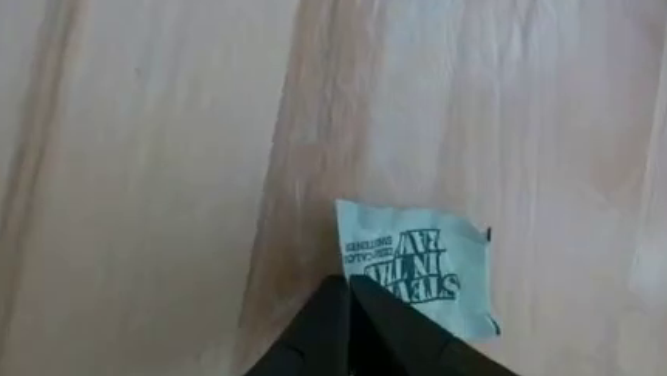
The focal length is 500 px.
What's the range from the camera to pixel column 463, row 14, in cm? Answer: 13.0 cm.
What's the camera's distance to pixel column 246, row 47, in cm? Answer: 9.9 cm.
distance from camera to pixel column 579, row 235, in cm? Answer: 15.6 cm.
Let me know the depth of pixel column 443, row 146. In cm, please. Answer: 12.6 cm.
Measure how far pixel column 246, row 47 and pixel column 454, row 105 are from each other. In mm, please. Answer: 56 mm.
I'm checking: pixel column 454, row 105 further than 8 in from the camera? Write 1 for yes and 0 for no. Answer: 0
